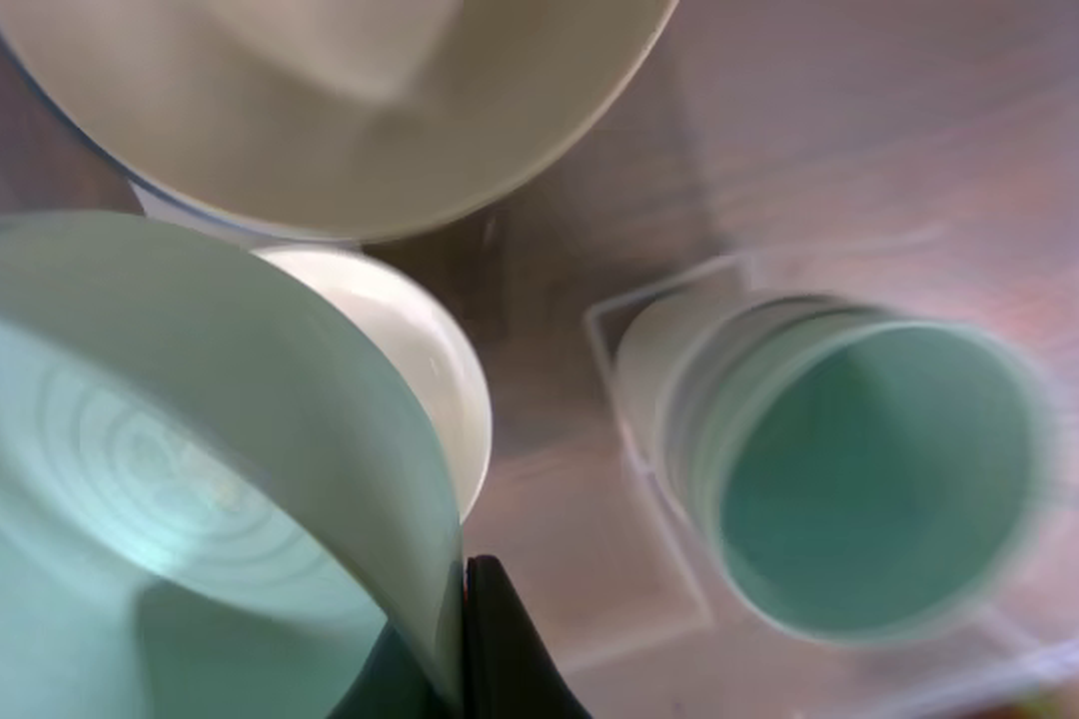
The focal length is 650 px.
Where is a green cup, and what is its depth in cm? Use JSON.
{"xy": [866, 466], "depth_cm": 16.9}
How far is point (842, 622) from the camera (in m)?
0.15
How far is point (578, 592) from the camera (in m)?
0.29
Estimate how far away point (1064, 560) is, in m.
0.30
